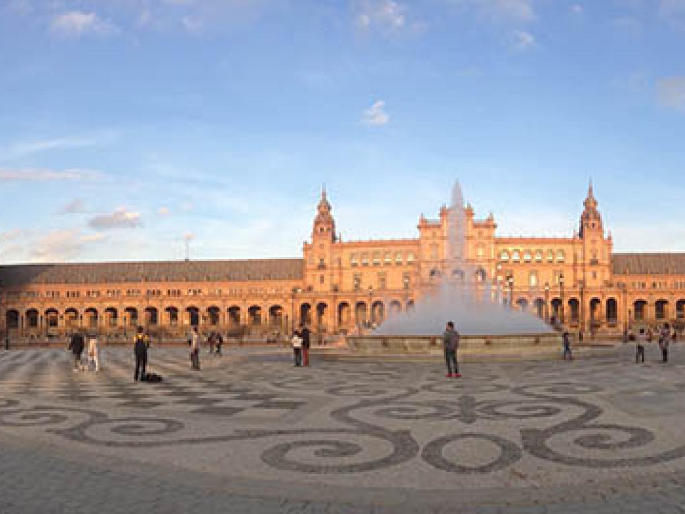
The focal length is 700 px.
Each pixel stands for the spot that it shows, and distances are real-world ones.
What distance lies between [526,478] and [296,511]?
2630 mm

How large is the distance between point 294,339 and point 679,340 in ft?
125

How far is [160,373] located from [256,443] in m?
14.0

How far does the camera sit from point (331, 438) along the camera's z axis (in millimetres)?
10106

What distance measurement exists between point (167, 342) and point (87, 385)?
43.4 meters

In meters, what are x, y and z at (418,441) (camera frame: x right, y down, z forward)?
(1.07, 2.57, 9.71)

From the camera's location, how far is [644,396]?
14.2 meters

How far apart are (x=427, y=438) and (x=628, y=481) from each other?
10.4 feet

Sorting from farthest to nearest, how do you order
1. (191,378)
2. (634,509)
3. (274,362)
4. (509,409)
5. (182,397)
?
(274,362)
(191,378)
(182,397)
(509,409)
(634,509)

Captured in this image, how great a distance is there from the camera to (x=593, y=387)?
15.8 meters

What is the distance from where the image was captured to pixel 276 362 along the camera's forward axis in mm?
27943

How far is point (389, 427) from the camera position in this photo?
10.9m

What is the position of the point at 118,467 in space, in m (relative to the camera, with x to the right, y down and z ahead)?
(-2.68, 2.53, 8.59)

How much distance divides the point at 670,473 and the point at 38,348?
54097mm

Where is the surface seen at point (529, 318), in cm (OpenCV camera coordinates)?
(953, 315, 3517)

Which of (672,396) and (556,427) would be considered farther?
(672,396)

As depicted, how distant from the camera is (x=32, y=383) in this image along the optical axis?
19.9 metres

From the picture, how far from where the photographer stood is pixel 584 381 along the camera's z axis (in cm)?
1738

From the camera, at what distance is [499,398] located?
46.1 feet

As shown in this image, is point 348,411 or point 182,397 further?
point 182,397

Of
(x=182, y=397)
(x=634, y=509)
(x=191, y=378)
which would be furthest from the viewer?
(x=191, y=378)

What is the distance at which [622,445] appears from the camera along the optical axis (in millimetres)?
9171

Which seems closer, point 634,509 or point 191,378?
point 634,509
